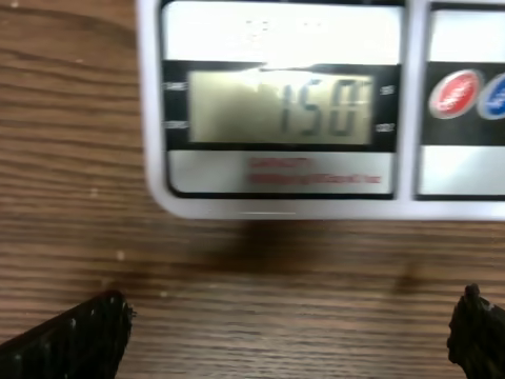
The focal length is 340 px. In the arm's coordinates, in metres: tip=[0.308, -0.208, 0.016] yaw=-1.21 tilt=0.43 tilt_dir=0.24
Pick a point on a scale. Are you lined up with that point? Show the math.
Scale: pixel (423, 110)
Going straight down, the gripper lands at: (290, 285)
Offset right in the picture ~ 0.037 m
Offset up in the picture ~ 0.058 m
Picture right, in the arm's axes = (cos(yaw), sin(yaw)) = (cos(-1.21), sin(-1.21)) = (0.353, -0.936)
Picture up, in the arm's axes = (-sin(yaw), cos(yaw)) = (0.936, 0.353)
Move = offset right * picture right + offset up * picture up = 0.037 * (0.353, -0.936) + 0.058 * (0.936, 0.353) = (0.067, -0.014) m
New position = tip + move = (0.308, -0.208) + (0.067, -0.014) = (0.375, -0.222) m
Length of the move = sqrt(0.067**2 + (-0.014)**2) = 0.068 m
Lined up (within 0.02 m)? 0.068 >= 0.02, so no
